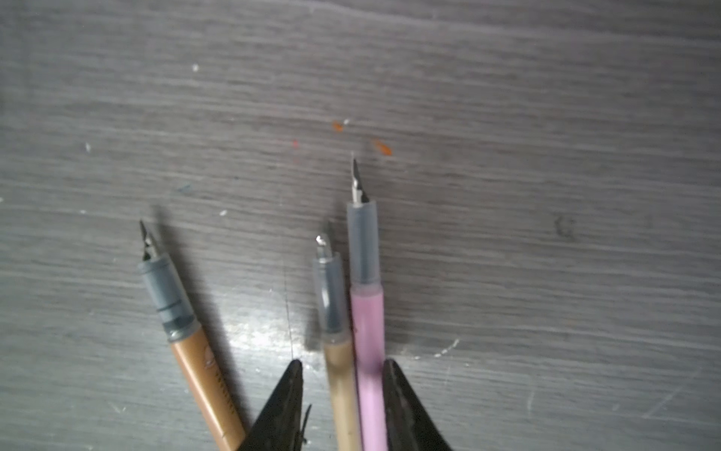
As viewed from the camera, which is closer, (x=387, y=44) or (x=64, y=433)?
(x=387, y=44)

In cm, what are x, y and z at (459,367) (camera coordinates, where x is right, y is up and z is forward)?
(4.8, -5.4, 10.5)

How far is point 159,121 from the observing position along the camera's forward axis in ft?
0.29

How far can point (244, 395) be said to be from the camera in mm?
112

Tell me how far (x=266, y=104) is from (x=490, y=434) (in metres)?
0.16

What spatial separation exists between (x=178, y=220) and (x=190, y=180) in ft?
0.05

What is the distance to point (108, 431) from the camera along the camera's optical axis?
0.395 ft

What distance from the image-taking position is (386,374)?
0.09 metres

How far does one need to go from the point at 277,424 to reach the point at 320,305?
0.04 meters

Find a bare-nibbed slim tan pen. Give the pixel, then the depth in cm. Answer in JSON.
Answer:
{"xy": [343, 390], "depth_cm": 9.8}

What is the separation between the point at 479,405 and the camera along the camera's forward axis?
108 millimetres

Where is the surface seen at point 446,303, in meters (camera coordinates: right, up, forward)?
(0.040, -0.028, 0.099)

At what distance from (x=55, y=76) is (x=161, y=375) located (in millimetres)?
115

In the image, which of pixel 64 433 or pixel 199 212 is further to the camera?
pixel 64 433

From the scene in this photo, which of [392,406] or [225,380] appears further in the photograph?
[225,380]

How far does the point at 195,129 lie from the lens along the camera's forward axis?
0.294ft

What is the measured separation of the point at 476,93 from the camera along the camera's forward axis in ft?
0.27

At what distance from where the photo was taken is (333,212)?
0.307 ft
